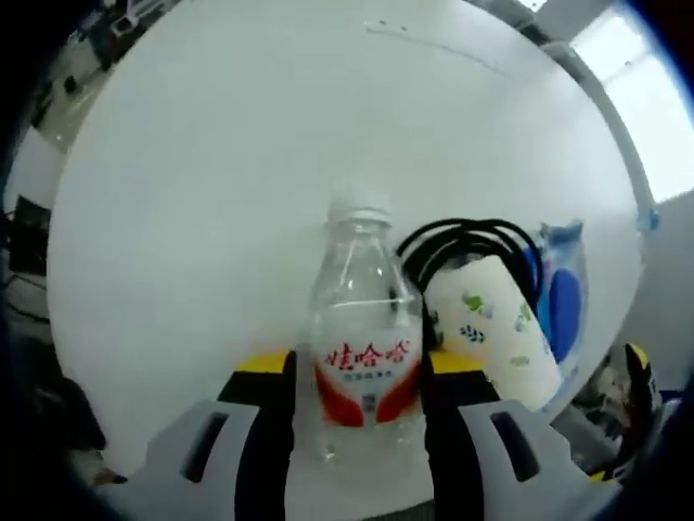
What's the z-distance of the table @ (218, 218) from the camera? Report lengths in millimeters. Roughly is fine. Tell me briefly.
The distance between the lens and the table @ (218, 218) is 131 mm.
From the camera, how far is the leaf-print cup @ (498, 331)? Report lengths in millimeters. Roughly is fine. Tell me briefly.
The estimated depth of the leaf-print cup @ (498, 331) from the camera is 85 mm.
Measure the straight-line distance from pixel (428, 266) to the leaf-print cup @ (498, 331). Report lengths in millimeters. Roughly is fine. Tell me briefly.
The real-world distance between pixel (428, 266) and the leaf-print cup @ (498, 331) is approximately 60 mm.
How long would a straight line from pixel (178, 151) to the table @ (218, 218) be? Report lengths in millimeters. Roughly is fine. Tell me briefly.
The estimated distance from the table @ (218, 218) to pixel (178, 151) is 78 mm.
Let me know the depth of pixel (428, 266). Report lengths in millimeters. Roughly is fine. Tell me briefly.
Looking through the camera, pixel (428, 266) is about 134 mm away.
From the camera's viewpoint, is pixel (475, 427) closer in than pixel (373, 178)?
yes
